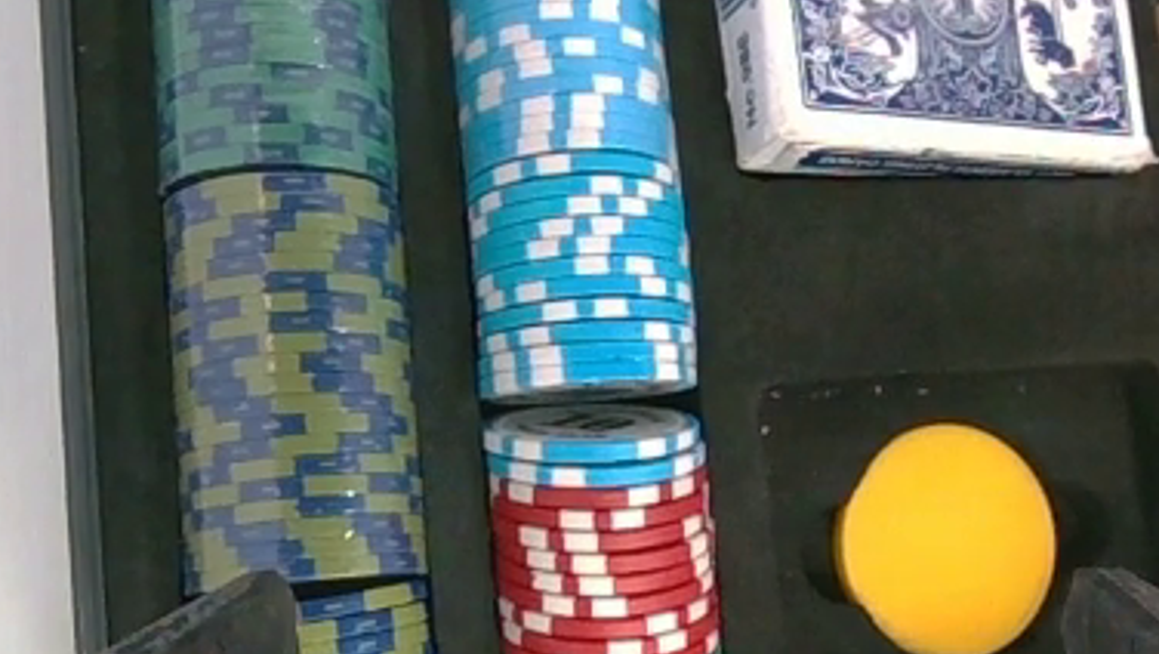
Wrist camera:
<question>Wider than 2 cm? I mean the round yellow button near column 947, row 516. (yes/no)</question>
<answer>yes</answer>
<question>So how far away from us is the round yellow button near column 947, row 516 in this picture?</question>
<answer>27.6 cm</answer>
